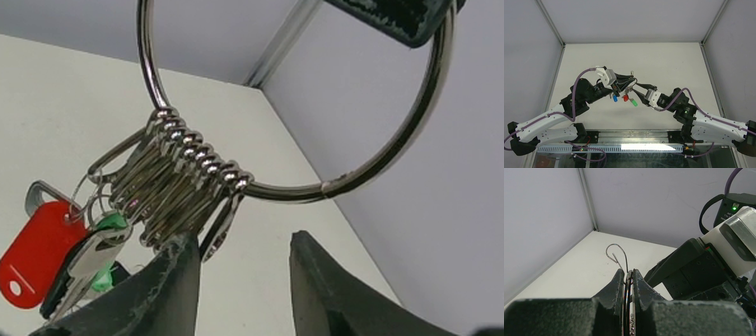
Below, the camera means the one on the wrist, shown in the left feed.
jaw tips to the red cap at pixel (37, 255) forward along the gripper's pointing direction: 0.9 cm
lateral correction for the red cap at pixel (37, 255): left by 7.3 cm
